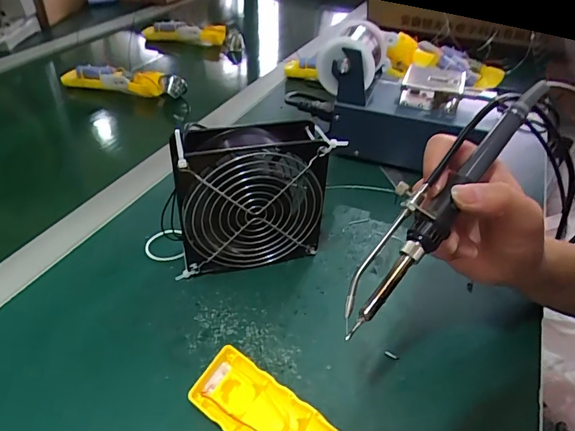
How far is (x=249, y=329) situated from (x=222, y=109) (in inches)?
14.52

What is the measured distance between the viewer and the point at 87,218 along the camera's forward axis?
43.4cm

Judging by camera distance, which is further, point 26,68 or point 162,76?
point 26,68

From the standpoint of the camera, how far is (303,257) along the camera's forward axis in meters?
0.401

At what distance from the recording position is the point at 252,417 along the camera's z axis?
0.907 ft

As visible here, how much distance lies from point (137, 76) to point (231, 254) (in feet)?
1.334

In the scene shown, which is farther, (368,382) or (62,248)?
(62,248)

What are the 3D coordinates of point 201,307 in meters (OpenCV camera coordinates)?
(-0.071, 0.076, 0.356)

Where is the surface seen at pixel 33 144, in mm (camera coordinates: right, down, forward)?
(-560, -156, 952)

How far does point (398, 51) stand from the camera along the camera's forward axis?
0.602 m

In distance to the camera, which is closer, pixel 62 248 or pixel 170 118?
pixel 62 248

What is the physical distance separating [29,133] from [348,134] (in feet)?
2.477

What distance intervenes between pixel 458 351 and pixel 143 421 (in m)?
0.234

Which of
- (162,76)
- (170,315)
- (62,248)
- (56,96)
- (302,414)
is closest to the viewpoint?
(302,414)

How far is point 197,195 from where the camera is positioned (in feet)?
1.066

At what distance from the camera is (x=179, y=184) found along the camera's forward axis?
31.8cm

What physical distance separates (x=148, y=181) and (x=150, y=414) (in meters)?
0.256

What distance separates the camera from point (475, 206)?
253 millimetres

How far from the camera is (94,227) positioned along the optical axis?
1.394 ft

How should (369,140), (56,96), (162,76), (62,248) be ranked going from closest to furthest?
1. (62,248)
2. (369,140)
3. (162,76)
4. (56,96)

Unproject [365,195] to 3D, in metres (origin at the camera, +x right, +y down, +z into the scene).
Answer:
(0.087, -0.022, 0.479)

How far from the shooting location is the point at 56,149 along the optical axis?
38.02 inches

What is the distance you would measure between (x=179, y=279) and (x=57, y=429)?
0.140m
